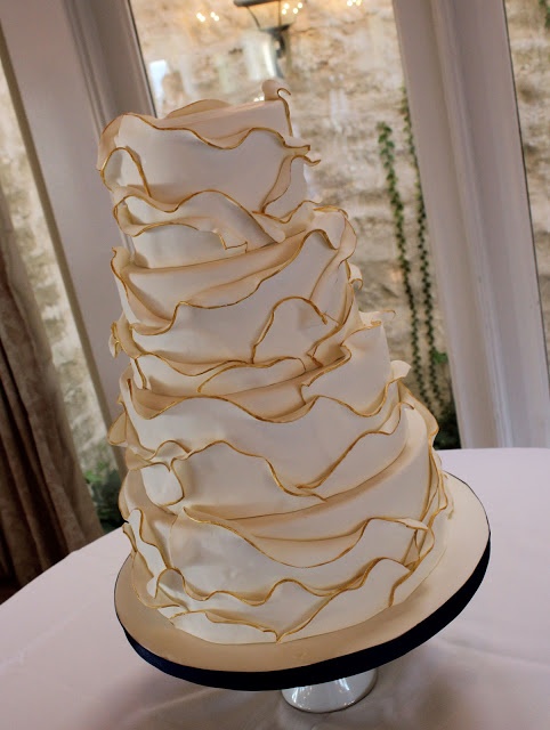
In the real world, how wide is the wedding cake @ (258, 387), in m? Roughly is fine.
0.26 m

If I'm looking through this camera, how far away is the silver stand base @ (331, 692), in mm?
1165 mm

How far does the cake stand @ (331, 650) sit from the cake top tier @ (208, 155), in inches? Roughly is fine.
17 in

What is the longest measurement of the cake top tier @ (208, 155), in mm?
185 mm

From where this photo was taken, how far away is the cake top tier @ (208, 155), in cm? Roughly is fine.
111 cm

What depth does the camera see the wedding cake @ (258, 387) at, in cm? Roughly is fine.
112 cm

